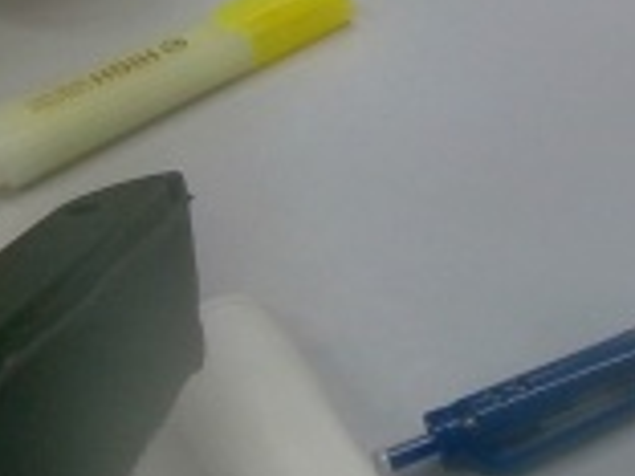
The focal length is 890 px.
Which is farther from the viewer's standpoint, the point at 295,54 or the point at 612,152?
the point at 295,54

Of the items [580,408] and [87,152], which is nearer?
[580,408]

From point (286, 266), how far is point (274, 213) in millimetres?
19

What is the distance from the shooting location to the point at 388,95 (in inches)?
10.08

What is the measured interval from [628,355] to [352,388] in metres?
0.056

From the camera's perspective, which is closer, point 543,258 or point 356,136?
point 543,258

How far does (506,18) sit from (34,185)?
14.6cm

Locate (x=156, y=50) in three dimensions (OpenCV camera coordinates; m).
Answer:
(-0.044, -0.054, 0.264)

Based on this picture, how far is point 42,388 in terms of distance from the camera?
72mm

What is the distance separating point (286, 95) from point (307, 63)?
17 mm

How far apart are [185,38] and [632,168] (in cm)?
13.5

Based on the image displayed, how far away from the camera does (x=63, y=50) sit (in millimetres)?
299

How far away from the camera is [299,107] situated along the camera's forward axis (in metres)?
0.259

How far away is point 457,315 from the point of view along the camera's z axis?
0.193m

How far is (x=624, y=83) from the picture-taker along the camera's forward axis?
0.244 m

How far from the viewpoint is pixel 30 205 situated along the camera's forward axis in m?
0.244

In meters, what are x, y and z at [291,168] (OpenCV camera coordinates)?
(-0.006, -0.018, 0.238)

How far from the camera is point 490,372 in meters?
0.181

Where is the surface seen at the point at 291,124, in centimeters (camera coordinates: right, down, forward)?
(-0.7, -3.2, 25.3)

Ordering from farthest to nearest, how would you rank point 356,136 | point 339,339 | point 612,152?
point 356,136, point 612,152, point 339,339

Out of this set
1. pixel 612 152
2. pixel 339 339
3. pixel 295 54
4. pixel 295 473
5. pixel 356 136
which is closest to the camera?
pixel 295 473

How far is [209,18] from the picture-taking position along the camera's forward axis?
0.277 m

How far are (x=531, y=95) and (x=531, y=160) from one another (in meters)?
0.030
